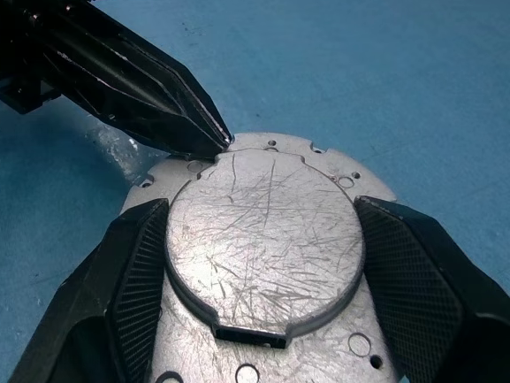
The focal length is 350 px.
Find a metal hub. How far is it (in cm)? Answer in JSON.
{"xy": [265, 237], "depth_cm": 9.5}
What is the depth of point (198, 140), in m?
0.116
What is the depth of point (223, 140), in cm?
12.3
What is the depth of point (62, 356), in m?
0.056
